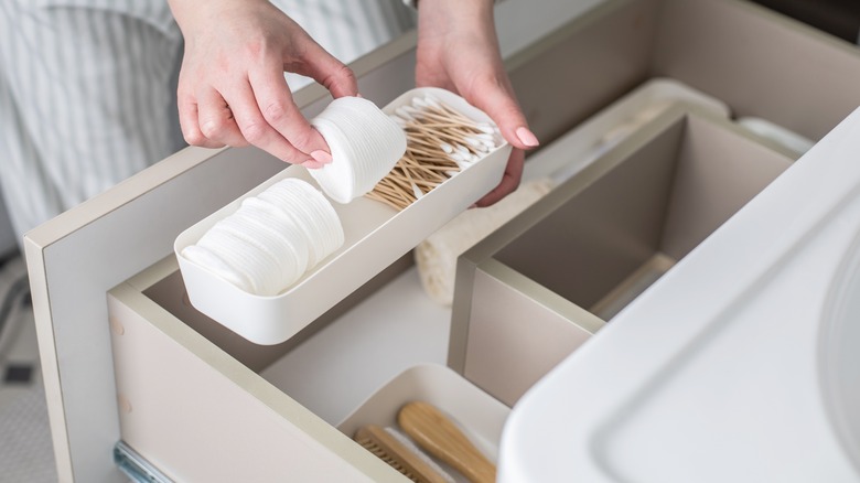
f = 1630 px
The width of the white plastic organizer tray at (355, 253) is 8.2 cm.
